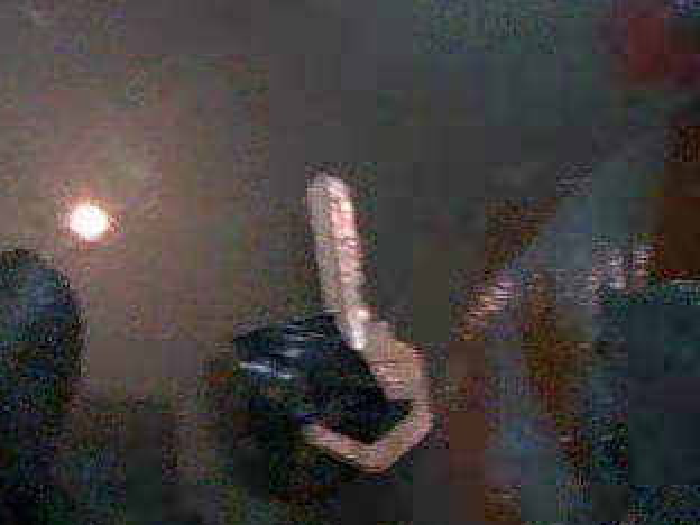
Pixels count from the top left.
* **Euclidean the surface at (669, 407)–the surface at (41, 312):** 61 mm
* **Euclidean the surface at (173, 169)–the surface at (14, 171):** 25 mm
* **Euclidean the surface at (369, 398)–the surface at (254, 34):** 63 mm
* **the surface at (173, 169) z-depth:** 144 mm
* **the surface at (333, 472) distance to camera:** 138 mm
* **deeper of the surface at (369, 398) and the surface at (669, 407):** the surface at (369, 398)
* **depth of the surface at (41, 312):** 88 mm
